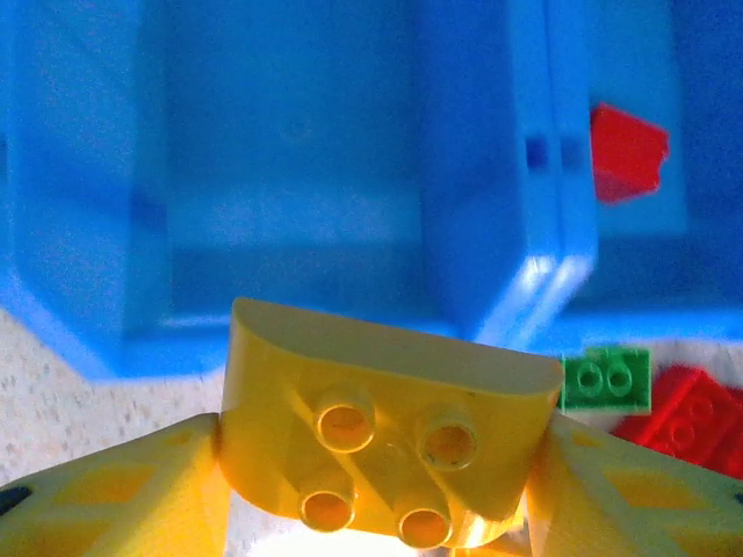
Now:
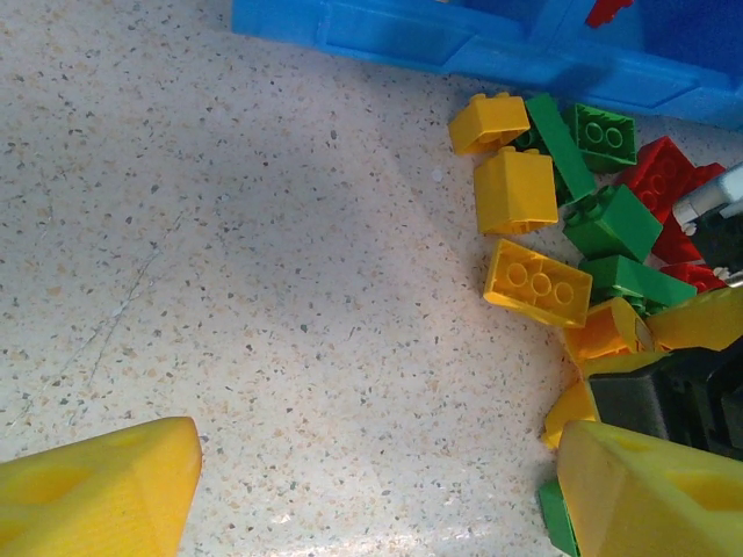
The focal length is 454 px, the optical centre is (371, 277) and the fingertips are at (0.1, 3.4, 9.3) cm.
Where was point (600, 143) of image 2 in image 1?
[599, 394]
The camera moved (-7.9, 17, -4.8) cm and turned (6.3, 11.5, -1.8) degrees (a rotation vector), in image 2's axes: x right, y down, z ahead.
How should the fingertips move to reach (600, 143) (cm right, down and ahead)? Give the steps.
Same point in image 1: (599, 394)
Lens distortion: small
Corrected for the turn = (599, 394) rotated by (-6.3, -11.5, 1.8) degrees = (495, 444)
Shift in y = 444 − 143 = 301 px
Pixels from centre = 444 − 277 = 167 px
Depth = (focal length × move down − pixels from centre × move ahead) / shift = (454 × 17 − 167 × (-4.8)) / 301 = (7718 − (-801.6)) / 301 = 8519.6 / 301 = 28.3 cm
Right of the camera ≈ 14.5 cm
Down from the camera ≈ -8.5 cm
Offset = (right, down, depth) − fingertips = (14.5, -8.5, 28.3) − (0.1, 3.4, 9.3) = (14.4, -11.9, 19.0) cm
Between the fingers? no
